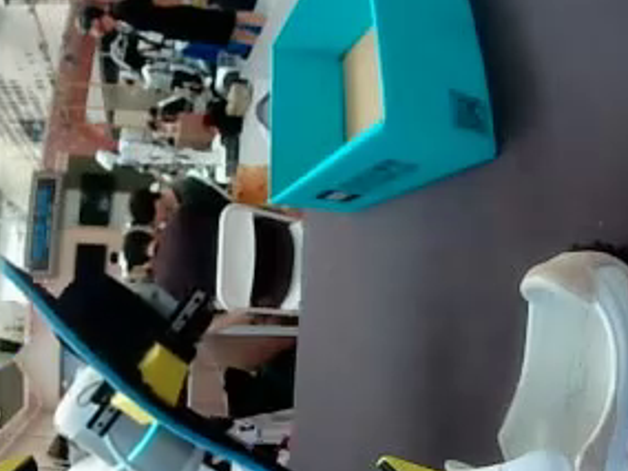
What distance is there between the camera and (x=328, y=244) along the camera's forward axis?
2.839ft

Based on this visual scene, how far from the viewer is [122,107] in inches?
225.37

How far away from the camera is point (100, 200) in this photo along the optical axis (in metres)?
6.215

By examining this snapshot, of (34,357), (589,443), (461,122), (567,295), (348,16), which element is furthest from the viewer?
(34,357)

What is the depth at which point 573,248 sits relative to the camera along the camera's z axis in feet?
1.180

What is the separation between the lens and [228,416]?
2.233 metres

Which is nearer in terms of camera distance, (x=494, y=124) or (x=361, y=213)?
(x=494, y=124)

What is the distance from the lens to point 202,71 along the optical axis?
504.0cm

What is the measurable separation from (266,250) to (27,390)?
616.2cm

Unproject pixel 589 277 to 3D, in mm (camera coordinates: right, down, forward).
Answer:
(170, 19, 248)

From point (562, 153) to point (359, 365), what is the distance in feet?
1.506

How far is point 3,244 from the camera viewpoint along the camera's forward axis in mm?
6222

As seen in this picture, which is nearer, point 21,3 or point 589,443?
point 589,443

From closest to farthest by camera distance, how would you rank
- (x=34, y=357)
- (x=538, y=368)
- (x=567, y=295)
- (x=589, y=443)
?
1. (x=589, y=443)
2. (x=567, y=295)
3. (x=538, y=368)
4. (x=34, y=357)

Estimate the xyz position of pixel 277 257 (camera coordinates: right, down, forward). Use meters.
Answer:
(-0.154, 0.093, 1.965)

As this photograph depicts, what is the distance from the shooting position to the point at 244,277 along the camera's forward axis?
5.947 ft

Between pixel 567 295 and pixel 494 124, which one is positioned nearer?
pixel 567 295

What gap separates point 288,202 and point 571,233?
43.9 cm

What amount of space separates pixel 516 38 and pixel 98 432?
0.533 metres

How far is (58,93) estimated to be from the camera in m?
5.763

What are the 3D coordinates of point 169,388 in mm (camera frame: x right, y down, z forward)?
(-81, 87, 246)

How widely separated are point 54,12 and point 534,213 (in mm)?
6804

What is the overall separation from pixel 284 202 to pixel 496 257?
35.3 centimetres
